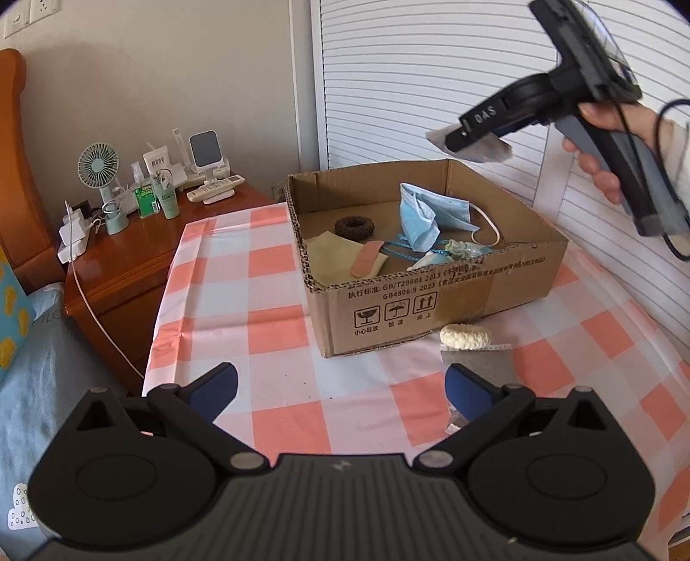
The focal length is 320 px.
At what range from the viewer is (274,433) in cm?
21.2

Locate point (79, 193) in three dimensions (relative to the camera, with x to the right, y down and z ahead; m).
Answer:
(-0.682, -0.247, 0.604)

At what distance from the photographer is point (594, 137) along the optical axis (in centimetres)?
14.9

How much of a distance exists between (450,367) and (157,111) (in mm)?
905

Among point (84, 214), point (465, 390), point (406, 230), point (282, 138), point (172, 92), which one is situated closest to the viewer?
point (465, 390)

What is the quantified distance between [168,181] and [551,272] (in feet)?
2.156

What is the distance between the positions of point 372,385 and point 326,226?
8.92 inches

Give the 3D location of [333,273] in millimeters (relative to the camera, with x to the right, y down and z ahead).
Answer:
(-8, -14, 306)

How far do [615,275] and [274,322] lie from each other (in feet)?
1.691

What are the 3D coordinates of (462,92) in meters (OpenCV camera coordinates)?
(0.235, -0.382, 0.513)

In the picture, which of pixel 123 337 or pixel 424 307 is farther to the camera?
pixel 123 337

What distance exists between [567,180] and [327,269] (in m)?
0.410

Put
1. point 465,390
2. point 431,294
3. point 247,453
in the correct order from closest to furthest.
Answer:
1. point 247,453
2. point 465,390
3. point 431,294

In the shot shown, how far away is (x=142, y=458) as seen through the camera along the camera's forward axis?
5.0 centimetres

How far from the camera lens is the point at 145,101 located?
2.032ft

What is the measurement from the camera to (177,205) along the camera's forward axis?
0.597m

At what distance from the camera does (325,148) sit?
97.9 centimetres

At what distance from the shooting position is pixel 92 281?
1.492ft

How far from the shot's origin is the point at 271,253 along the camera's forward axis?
38.1 cm

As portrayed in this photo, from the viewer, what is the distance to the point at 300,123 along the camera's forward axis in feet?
3.031

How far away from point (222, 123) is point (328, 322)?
32.25 inches

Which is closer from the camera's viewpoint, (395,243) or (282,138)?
(395,243)

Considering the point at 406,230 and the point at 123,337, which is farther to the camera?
the point at 123,337
